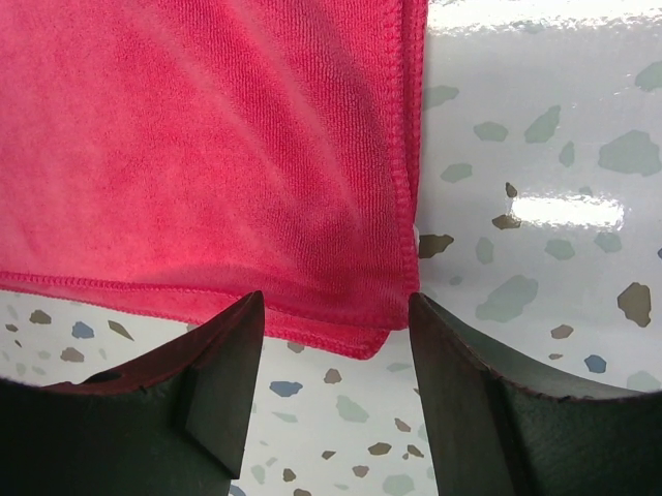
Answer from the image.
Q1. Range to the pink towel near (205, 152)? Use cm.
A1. 17.2

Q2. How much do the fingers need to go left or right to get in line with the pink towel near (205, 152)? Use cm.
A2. 5.6 left

